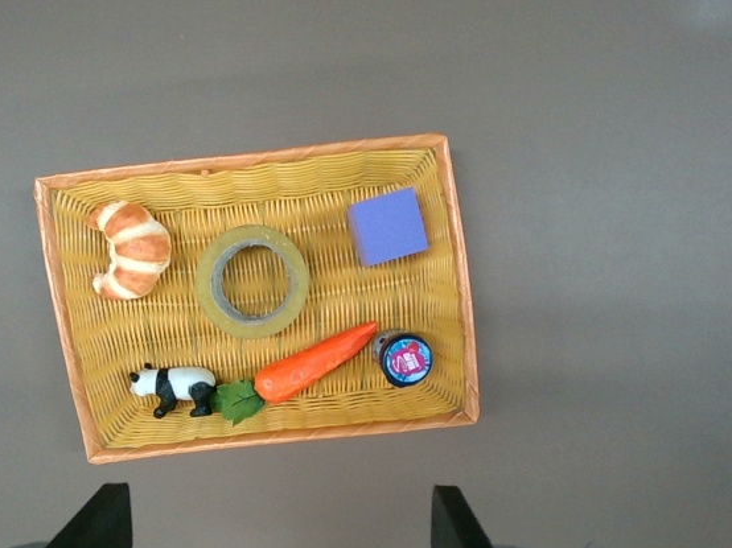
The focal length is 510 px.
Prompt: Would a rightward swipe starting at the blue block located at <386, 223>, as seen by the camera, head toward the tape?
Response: no

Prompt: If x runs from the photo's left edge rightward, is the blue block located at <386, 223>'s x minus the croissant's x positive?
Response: yes

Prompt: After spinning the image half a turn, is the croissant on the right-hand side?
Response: yes

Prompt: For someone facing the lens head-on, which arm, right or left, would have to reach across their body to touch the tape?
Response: left

